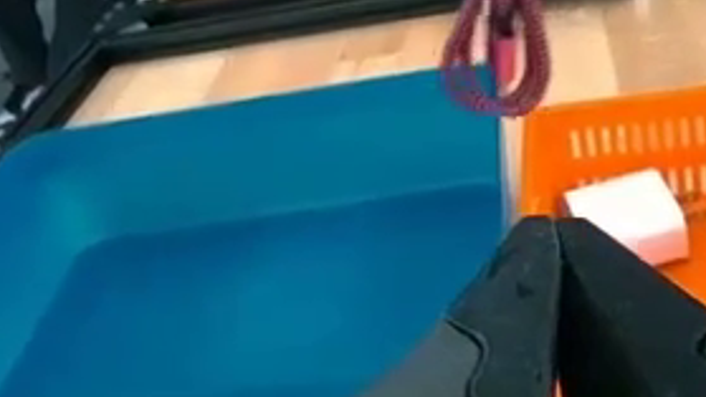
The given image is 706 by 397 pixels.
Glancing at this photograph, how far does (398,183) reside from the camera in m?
0.429

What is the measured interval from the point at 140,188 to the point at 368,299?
0.146 meters

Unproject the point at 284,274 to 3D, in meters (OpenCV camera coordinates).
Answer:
(-0.031, 0.036, 0.411)

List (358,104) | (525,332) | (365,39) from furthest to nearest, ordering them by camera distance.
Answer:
(365,39) → (358,104) → (525,332)

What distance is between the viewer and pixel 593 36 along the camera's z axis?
51.1 cm

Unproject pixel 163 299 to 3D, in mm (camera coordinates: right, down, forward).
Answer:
(-89, 48, 422)

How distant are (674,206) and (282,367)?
0.178 meters

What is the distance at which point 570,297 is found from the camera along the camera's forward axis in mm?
83

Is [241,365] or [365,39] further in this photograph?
[365,39]

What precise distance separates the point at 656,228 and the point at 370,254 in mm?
140

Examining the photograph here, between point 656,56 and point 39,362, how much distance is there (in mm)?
367

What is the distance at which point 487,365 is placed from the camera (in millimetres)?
66

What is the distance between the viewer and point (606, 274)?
3.33 inches

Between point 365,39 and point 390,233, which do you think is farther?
point 365,39

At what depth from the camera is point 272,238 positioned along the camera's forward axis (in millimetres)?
435

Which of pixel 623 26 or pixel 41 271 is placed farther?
pixel 623 26

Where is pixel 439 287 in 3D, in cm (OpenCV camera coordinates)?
(4.0, 4.0, 37.4)

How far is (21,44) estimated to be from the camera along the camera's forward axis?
93.76 inches

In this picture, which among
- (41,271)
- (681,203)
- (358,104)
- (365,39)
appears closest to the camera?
(681,203)

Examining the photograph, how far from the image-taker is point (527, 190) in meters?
0.324

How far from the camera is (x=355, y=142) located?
41.9 cm

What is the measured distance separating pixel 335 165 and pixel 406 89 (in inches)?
2.29

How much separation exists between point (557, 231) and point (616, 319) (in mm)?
23
